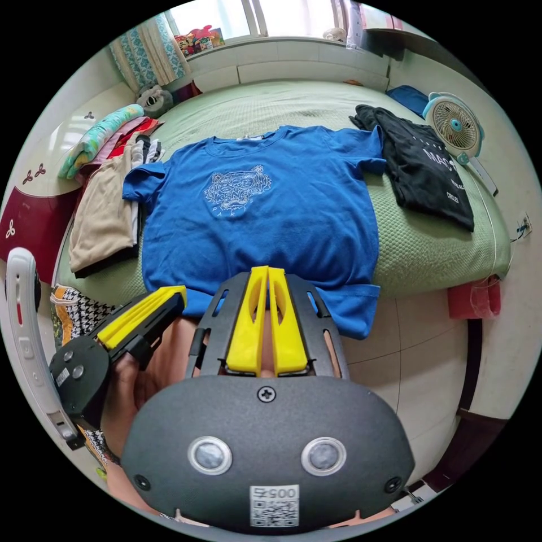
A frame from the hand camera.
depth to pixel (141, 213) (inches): 10.0
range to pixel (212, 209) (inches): 9.3
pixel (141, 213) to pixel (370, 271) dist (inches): 17.4
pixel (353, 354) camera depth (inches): 20.6
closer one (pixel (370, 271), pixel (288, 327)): pixel (288, 327)
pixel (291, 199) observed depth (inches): 8.7
